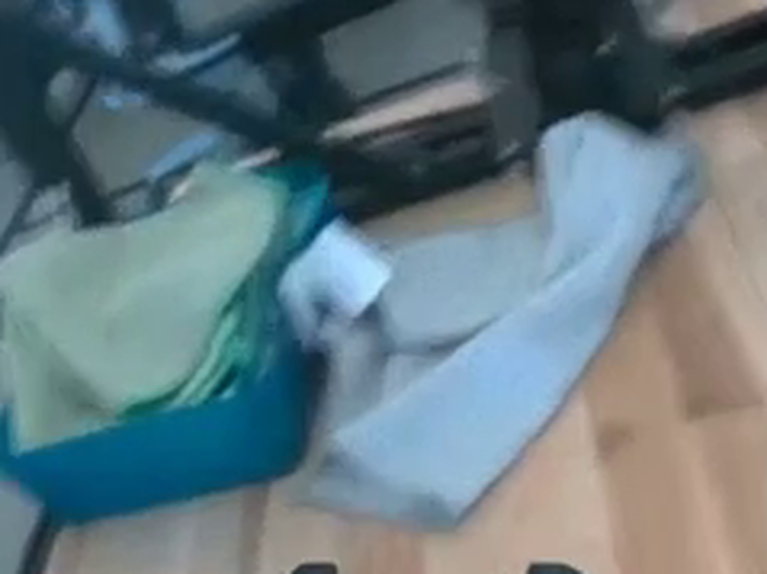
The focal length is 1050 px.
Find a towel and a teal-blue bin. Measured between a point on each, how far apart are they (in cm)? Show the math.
Towel: pixel (460, 363), depth ≈ 53.8 cm
Teal-blue bin: pixel (174, 453), depth ≈ 57.1 cm
Gap in the image plane ≈ 15.9 cm
Depth gap = 57.1 − 53.8 = 3.3 cm
Total distance = √(gap in the image plane² + depth gap²) = √(15.9² + 3.3²) = 16.2 cm
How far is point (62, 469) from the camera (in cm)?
58.5
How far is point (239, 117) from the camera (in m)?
0.72
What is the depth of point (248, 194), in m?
0.61
